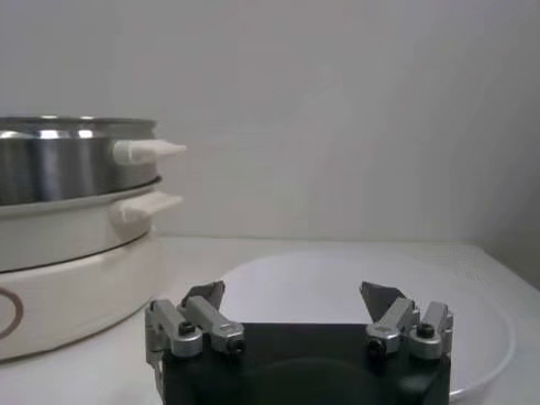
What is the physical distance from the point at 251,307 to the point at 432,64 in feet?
1.673

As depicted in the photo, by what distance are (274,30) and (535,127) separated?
0.487m

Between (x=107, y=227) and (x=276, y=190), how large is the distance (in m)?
0.375

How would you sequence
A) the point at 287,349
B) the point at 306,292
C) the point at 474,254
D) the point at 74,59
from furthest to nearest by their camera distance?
the point at 74,59
the point at 474,254
the point at 306,292
the point at 287,349

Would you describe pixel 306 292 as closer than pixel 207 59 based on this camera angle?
Yes

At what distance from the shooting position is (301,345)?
14.8 centimetres

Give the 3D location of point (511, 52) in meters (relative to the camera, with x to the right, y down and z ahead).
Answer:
(0.408, -0.253, 0.595)

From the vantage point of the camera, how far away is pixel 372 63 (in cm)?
62.6

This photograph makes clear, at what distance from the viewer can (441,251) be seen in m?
0.620

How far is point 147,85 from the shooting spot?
68.5 centimetres

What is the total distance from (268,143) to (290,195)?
106 mm

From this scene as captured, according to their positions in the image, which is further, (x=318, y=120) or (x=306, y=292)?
(x=318, y=120)

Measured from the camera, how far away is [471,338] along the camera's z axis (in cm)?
33.5

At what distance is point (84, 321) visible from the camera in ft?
1.168

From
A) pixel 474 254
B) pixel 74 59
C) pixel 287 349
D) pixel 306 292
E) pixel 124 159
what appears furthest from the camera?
pixel 74 59

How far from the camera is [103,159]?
0.355 metres

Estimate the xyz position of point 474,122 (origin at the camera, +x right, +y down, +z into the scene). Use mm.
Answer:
(361, -141, 625)

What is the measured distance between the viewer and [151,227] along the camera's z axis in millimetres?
453

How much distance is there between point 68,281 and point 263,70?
1.566ft

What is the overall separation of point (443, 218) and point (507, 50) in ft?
0.998

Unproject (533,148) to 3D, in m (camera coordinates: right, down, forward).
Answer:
(0.465, -0.096, 0.621)

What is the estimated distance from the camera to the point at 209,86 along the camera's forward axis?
2.202 feet

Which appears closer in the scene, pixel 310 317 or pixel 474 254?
pixel 310 317
